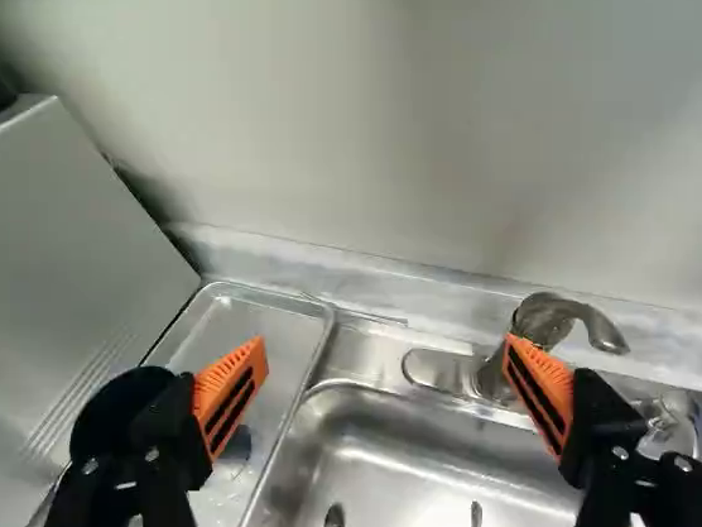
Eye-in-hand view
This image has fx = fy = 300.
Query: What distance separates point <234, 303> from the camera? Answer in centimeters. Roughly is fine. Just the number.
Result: 53
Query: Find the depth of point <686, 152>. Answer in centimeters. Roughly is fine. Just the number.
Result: 22
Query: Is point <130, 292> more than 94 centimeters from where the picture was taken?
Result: No
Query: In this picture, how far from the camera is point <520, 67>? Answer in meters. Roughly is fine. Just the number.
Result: 0.22
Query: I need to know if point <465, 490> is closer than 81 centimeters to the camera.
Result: Yes
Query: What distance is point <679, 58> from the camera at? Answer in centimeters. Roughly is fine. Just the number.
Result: 18
